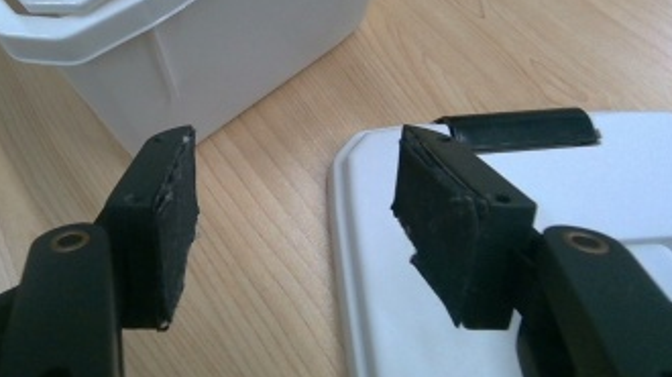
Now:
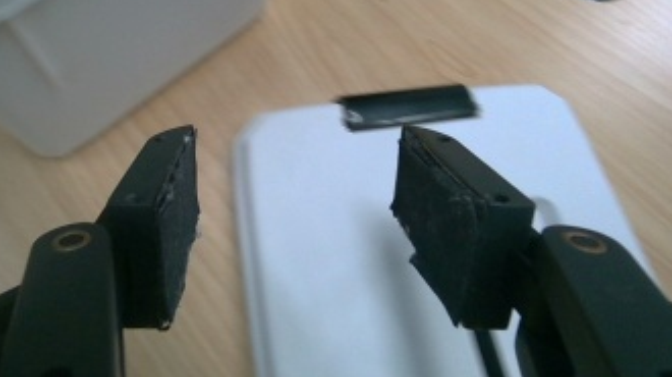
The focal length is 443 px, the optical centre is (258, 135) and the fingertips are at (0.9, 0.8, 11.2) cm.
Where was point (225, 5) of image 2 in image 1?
[329, 19]
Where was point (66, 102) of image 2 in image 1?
[176, 113]
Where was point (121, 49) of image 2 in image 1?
[233, 62]
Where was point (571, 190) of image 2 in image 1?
out of view
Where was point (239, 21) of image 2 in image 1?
[339, 36]
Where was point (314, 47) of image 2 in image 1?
[410, 64]
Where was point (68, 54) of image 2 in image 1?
[189, 64]
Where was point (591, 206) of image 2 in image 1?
out of view
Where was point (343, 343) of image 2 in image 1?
out of view
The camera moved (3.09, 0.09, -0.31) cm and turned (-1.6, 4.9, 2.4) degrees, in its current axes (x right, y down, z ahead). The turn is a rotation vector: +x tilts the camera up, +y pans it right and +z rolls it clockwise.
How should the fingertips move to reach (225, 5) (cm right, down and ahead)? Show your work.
Match in image 1: (329, 19)
Lens distortion: small
With the camera's turn undone = (329, 19) rotated by (1.6, -4.9, -2.4) degrees = (286, 5)
Parallax in x = 286 - 225 = 61 px
Pixels from centre = 286 - 258 = 28 px
Depth = (focal length * move right - pixels from centre * move ahead) / parallax = (443 * 3.09 - 28 * (-0.31)) / 61 = (1368.87 - (-8.68)) / 61 = 1377.55 / 61 = 22.6 cm
Right of the camera = (x - centre x) * depth / focal length = (225 - 258) * 22.6 / 443 = -1.7 cm
Down from the camera = (y - centre y) * depth / focal length = (5 - 135) * 22.6 / 443 = -6.6 cm
Offset = (right, down, depth) - fingertips = (-1.7, -6.6, 22.6) - (0.9, 0.8, 11.2) = (-2.6, -7.4, 11.4) cm
Between the fingers? no
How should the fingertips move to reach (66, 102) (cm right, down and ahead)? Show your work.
Match in image 1: (176, 113)
Lens distortion: small
With the camera's turn undone = (176, 113) rotated by (1.6, -4.9, -2.4) degrees = (135, 104)
Parallax in x = 135 - 66 = 69 px
Pixels from centre = 135 - 258 = -123 px
Depth = (focal length * move right - pixels from centre * move ahead) / parallax = (443 * 3.09 - (-123) * (-0.31)) / 69 = (1368.87 - 38.13) / 69 = 1330.74 / 69 = 19.3 cm
Right of the camera = (x - centre x) * depth / focal length = (66 - 258) * 19.3 / 443 = -8.4 cm
Down from the camera = (y - centre y) * depth / focal length = (102 - 135) * 19.3 / 443 = -1.4 cm
Offset = (right, down, depth) - fingertips = (-8.4, -1.4, 19.3) - (0.9, 0.8, 11.2) = (-9.3, -2.2, 8.1) cm
Between the fingers? no
